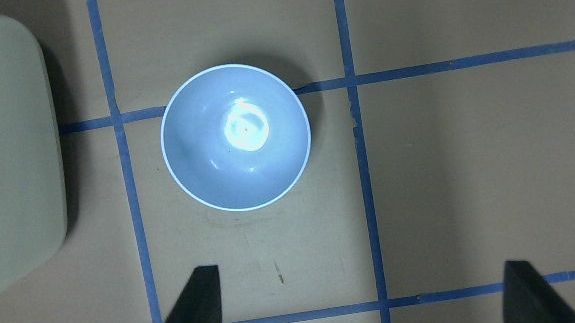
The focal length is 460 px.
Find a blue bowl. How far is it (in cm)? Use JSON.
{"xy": [236, 138], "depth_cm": 47.6}
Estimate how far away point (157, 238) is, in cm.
49.1
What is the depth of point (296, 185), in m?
0.487
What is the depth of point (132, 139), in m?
0.482
